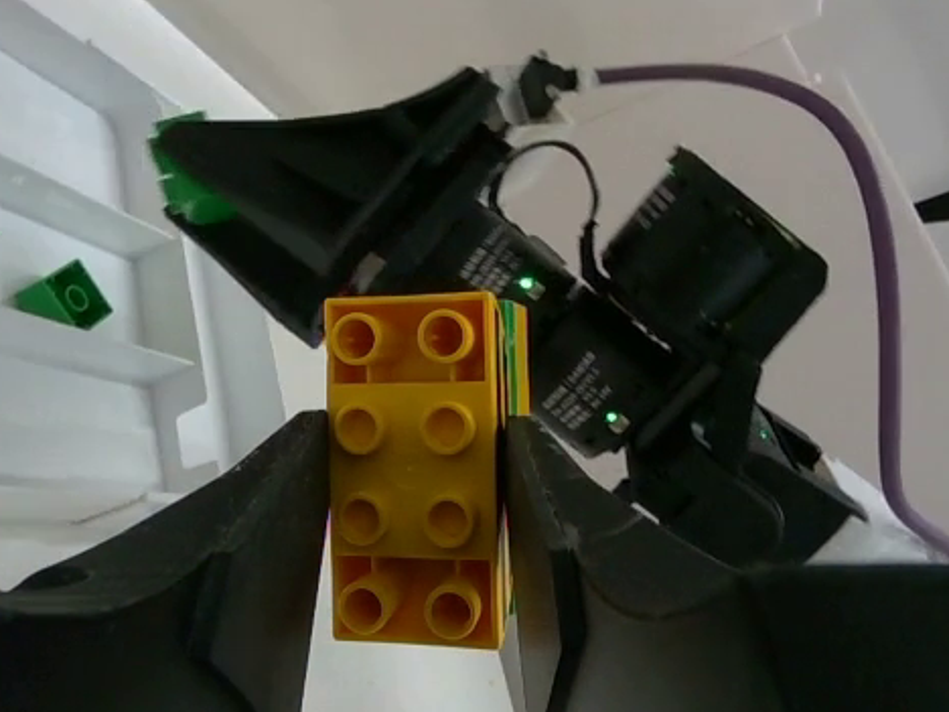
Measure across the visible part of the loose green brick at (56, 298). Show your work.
True size ≈ 2.8 cm
Edge pixels: (44, 277), (75, 328)
Size in pixels = √((75 − 44)² + (328 − 277)²) = 60 px
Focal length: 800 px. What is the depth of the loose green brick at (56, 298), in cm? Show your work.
Depth = focal length × true size / size in pixels = 800 × 2.8 / 60 = 37.3 cm
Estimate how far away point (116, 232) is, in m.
0.434
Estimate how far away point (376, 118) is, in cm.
29.3
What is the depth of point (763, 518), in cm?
29.9
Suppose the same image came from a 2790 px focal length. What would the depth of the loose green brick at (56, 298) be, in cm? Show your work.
Depth = focal length × true size / size in pixels = 2790 × 2.8 / 60 = 130.2 cm
